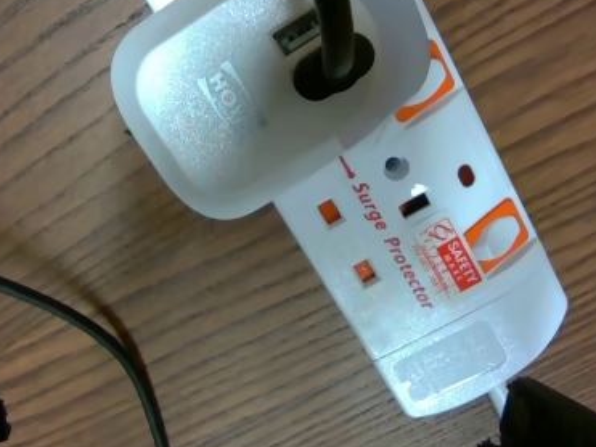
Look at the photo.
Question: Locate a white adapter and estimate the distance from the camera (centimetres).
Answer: (243, 102), 12 centimetres

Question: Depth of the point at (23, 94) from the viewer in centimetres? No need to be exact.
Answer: 16 centimetres.

